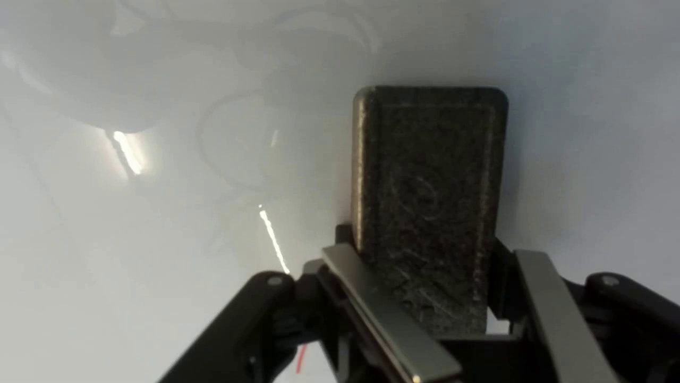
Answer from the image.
Operator: Of the two, pixel (391, 212) and pixel (16, 230), which is closest to the camera?
Robot: pixel (391, 212)
Operator: For this image, determine the depth of the eraser located at (430, 181). Report lengths in centimeters.
Robot: 13.2cm
Operator: Answer this for the image: pixel (482, 52) closer to the camera than pixel (528, 289)? Reply YES or NO.
Robot: NO
Operator: Pixel (568, 361) — depth? Report lengths in centimeters.
Robot: 7.6cm
Operator: Guess how far pixel (128, 183) is from the lens. Report lengths in centimeters.
Robot: 15.8cm
Operator: Checking: how far is pixel (355, 241) from my camera right now? Report lengths in centimeters.
Robot: 14.4cm
Operator: Estimate, in the real 3D scene, the distance from pixel (128, 183) to the eraser located at (430, 181). Report lengths in centimeters.
Robot: 11.9cm
Operator: If you measured straight from pixel (355, 241) to pixel (391, 212) with a ruler, what would you get? Report lengths in centimeters.
Robot: 1.9cm
